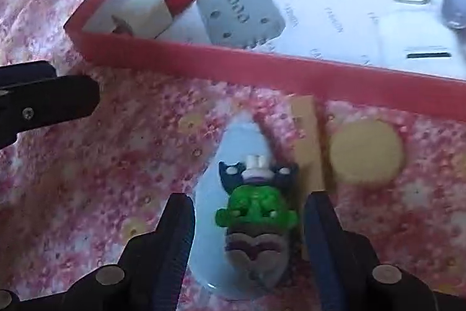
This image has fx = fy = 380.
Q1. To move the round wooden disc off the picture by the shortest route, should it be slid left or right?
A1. right

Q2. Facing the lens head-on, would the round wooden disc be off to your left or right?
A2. left

